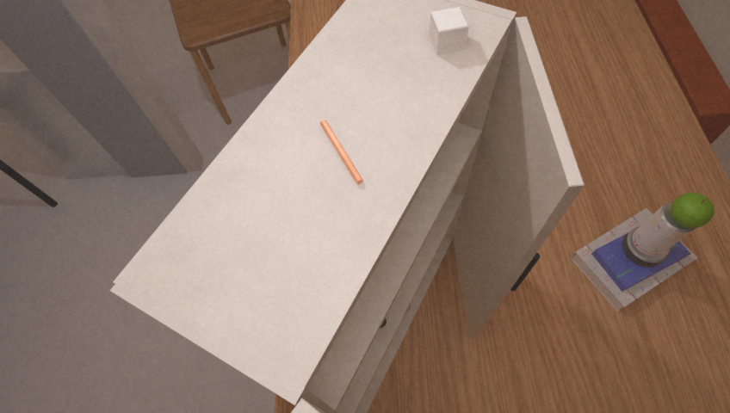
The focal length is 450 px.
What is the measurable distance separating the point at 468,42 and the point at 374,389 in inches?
27.45

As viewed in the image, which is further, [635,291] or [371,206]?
[635,291]

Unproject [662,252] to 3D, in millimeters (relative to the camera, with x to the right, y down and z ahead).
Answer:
(607, 94, 920)

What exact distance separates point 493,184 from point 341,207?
33.8 centimetres

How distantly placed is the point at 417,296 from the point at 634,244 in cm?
46.8

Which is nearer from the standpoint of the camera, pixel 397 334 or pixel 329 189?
pixel 329 189

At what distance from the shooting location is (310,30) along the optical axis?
1464 millimetres

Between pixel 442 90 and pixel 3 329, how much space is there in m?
1.936

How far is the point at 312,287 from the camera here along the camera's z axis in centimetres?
38.1

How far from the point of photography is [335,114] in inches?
18.56

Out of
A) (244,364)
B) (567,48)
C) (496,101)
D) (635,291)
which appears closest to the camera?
(244,364)

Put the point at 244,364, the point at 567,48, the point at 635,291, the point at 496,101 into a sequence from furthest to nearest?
the point at 567,48 > the point at 635,291 > the point at 496,101 > the point at 244,364

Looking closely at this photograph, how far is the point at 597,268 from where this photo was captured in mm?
992

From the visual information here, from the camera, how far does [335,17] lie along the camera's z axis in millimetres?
544

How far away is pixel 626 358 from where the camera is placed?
0.932 metres

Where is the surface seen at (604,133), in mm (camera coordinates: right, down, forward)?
(641, -194, 1205)

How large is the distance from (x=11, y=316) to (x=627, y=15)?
2.387 meters

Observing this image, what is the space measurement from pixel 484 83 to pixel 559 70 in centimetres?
84.0

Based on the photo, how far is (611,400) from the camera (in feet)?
2.941

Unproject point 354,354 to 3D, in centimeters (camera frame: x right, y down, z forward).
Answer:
(-1.3, 18.2, 55.3)

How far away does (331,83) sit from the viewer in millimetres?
493

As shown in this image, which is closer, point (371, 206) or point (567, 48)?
point (371, 206)

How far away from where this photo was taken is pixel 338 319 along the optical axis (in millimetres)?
367
